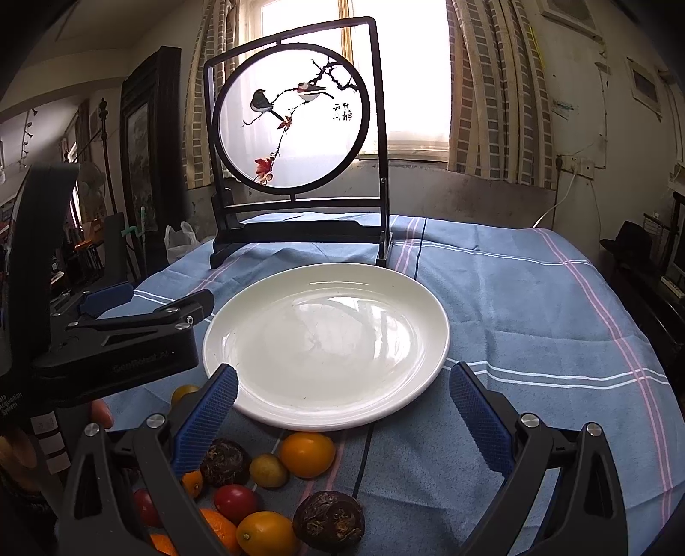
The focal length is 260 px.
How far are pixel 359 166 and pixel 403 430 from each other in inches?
42.66

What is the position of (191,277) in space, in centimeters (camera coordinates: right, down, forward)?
(-29.6, -2.6, 44.9)

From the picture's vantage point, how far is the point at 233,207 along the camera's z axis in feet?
1.625

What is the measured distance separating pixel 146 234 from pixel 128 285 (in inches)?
65.77

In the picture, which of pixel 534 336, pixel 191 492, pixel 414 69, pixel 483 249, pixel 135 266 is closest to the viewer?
pixel 191 492

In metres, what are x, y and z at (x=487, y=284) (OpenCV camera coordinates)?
(0.221, -0.011, 0.365)

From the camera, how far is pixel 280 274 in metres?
0.361

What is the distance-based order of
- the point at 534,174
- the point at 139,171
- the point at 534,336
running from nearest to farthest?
the point at 534,336 < the point at 534,174 < the point at 139,171

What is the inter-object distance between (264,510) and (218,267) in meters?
0.473

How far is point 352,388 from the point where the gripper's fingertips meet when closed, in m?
0.104

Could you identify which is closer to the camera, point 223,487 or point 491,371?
point 223,487

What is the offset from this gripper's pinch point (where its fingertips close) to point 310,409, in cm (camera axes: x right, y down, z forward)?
(-2.9, 6.2, 7.3)

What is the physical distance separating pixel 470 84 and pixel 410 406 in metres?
1.017

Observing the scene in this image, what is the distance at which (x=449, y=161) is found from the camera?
0.802 meters

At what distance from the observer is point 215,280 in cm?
43.1

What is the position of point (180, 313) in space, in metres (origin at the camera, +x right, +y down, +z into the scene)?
(-0.085, 0.011, 0.117)

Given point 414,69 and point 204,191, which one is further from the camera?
point 204,191

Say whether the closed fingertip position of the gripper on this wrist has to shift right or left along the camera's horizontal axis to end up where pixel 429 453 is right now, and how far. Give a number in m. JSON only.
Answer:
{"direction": "right", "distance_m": 0.063}

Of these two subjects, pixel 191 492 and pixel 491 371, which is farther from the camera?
pixel 491 371

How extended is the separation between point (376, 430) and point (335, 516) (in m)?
0.082

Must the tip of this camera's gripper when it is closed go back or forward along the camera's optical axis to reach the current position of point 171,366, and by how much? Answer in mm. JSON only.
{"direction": "back", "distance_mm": 32}

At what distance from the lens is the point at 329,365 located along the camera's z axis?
0.815 ft

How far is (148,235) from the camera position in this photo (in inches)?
53.12

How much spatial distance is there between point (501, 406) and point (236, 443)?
18.4 cm

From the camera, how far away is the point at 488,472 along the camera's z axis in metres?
0.139

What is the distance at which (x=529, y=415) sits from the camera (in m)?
0.063

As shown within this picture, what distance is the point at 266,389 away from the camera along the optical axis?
0.224m
